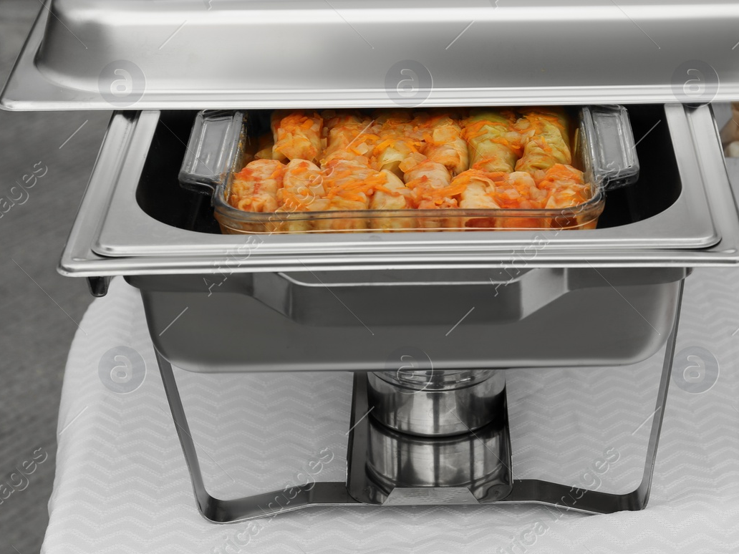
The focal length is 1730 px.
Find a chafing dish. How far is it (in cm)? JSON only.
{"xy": [426, 47], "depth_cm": 101.6}
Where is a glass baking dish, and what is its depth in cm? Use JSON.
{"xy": [240, 133], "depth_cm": 103.9}
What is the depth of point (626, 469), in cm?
106.2
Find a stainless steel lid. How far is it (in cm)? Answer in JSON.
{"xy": [440, 0], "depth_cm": 102.3}
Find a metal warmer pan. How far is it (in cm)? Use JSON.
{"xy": [410, 269], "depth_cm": 89.5}
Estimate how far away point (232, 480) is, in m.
1.045
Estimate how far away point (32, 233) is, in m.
2.272
